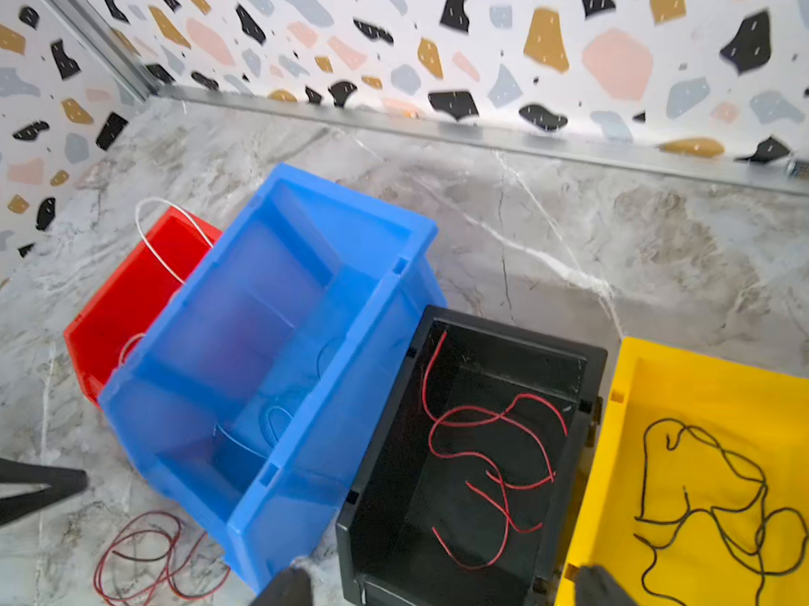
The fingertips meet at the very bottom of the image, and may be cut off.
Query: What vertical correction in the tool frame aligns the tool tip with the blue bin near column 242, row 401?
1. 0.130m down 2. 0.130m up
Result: 1
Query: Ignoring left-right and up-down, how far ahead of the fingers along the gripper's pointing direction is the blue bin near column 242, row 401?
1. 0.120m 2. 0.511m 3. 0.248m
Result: 3
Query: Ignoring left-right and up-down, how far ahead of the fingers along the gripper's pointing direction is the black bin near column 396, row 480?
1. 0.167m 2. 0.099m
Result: 1
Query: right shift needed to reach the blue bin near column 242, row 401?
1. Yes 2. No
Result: 2
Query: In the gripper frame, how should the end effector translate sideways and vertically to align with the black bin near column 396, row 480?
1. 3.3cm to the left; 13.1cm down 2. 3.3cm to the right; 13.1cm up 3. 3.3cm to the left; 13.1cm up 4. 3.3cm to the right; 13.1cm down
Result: 1
